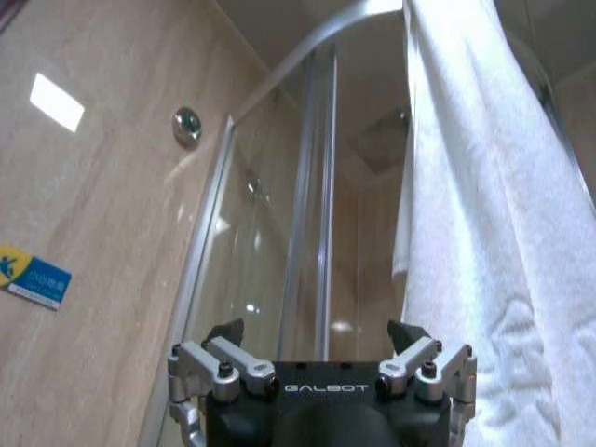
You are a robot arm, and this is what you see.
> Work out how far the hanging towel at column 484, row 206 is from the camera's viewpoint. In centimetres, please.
38.6 centimetres, roughly.
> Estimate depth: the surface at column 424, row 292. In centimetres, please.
The surface at column 424, row 292 sits about 36.7 centimetres away.
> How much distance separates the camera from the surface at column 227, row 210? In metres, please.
The surface at column 227, row 210 sits about 0.929 metres away.
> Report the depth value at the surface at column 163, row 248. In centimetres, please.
Roughly 83.2 centimetres from the viewpoint.
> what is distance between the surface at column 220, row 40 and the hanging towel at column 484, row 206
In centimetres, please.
Looks like 110.7 centimetres.
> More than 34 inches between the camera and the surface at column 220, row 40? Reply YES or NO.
YES
